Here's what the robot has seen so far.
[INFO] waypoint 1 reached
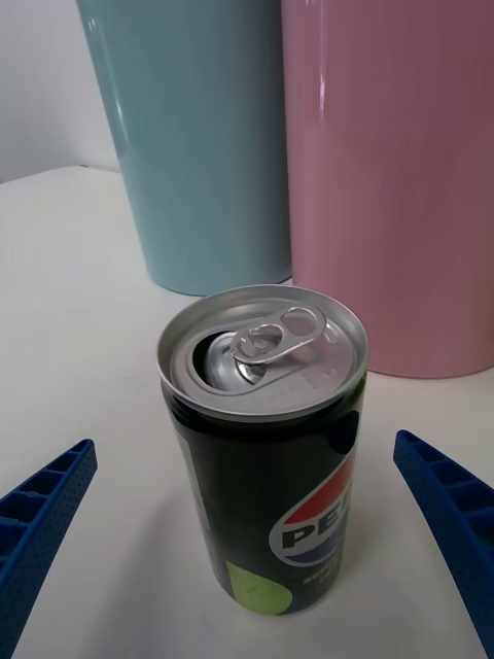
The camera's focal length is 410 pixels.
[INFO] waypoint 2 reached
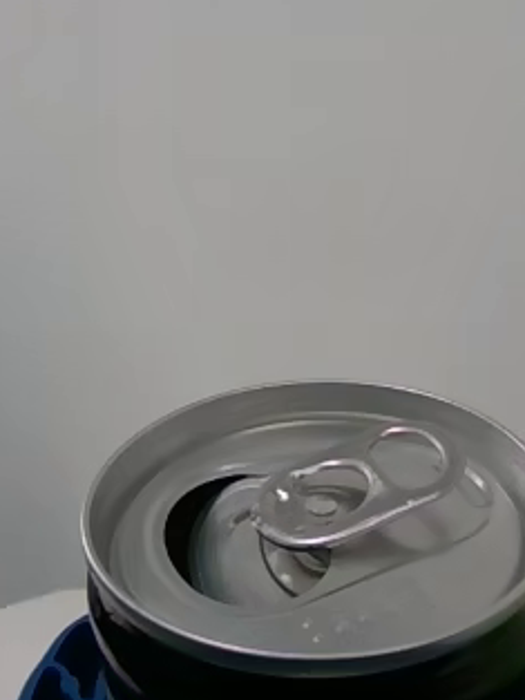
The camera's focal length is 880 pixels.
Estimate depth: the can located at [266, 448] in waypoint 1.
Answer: 8.5 cm
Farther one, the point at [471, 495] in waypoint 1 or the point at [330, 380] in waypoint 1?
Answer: the point at [471, 495] in waypoint 1
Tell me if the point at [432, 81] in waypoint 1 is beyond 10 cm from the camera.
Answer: yes
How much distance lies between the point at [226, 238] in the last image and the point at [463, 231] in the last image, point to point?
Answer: 24.6 cm
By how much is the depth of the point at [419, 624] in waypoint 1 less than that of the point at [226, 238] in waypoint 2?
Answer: 61.4 cm
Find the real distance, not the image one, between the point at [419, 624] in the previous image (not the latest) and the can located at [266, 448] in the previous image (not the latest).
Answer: 10.3 cm
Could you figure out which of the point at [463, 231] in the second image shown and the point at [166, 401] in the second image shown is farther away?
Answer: the point at [166, 401] in the second image shown
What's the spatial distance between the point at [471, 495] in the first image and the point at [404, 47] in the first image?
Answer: 15.2 cm
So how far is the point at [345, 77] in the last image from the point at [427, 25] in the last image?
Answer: 8.0 cm
